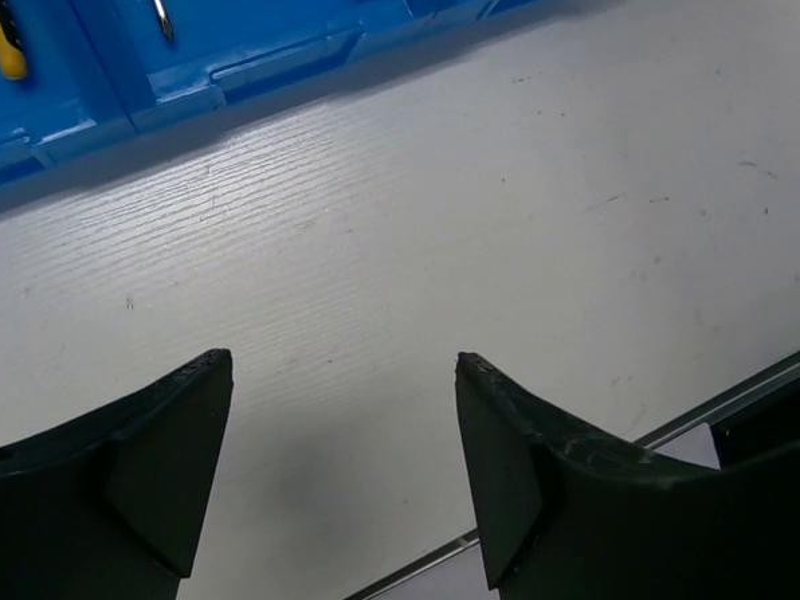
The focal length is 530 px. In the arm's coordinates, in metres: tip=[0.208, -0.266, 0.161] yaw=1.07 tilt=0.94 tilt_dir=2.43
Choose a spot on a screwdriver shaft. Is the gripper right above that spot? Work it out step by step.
Screwdriver shaft: pixel (159, 11)
Going straight down, the gripper lands at: (277, 341)
Offset right in the image: about -0.064 m
Offset up in the image: about 0.169 m
Image right, in the arm's axes = (cos(yaw), sin(yaw)) = (cos(1.07), sin(1.07)) = (0.480, 0.877)
Image up, in the arm's axes = (-sin(yaw), cos(yaw)) = (-0.877, 0.480)
Move = offset right * image right + offset up * image up = -0.064 * (0.480, 0.877) + 0.169 * (-0.877, 0.480) = (-0.179, 0.025) m
Goal = tip + move = (0.208, -0.266) + (-0.179, 0.025) = (0.029, -0.241) m
Length of the move = sqrt((-0.179)^2 + 0.025^2) = 0.181 m
Lined up (within 0.02 m)? 0.181 >= 0.02, so no
